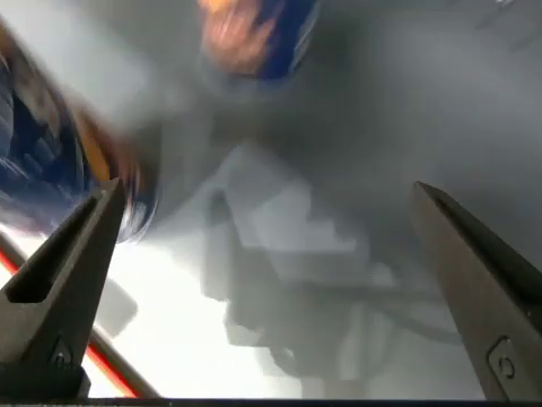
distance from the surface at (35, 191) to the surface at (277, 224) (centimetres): 15
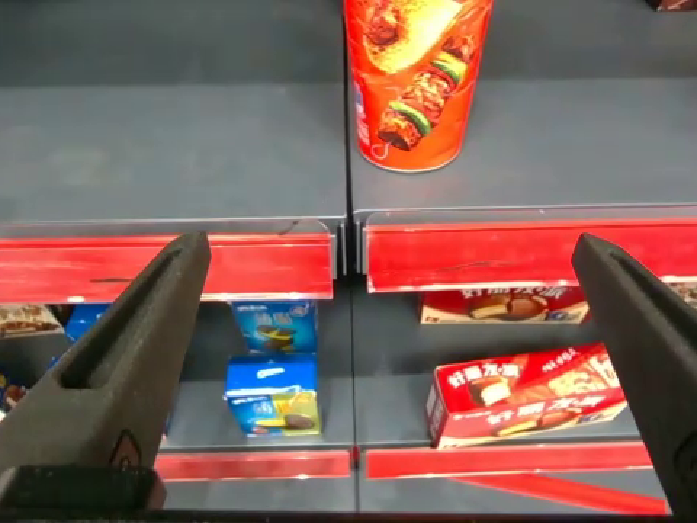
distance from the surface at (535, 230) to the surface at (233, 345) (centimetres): 48
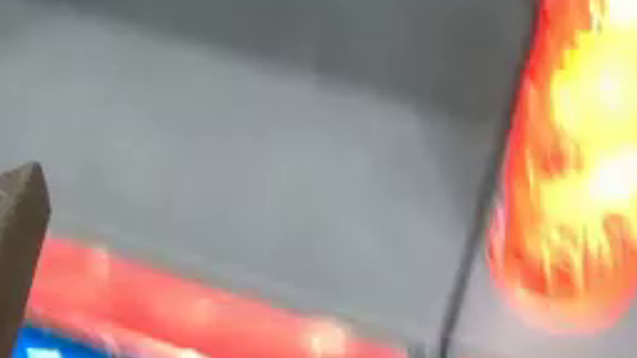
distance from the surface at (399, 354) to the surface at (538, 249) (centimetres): 8
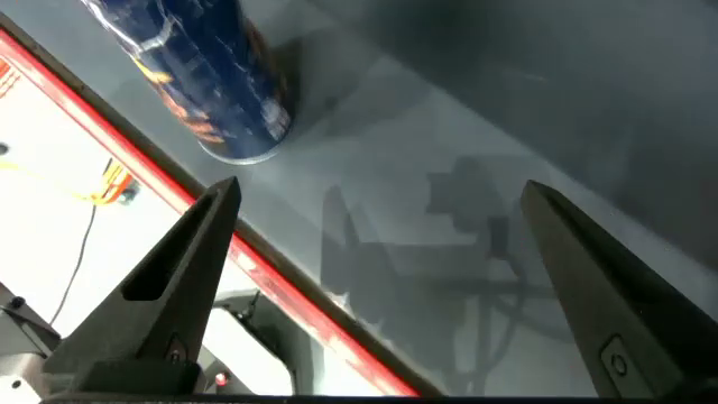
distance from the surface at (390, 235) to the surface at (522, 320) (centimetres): 9
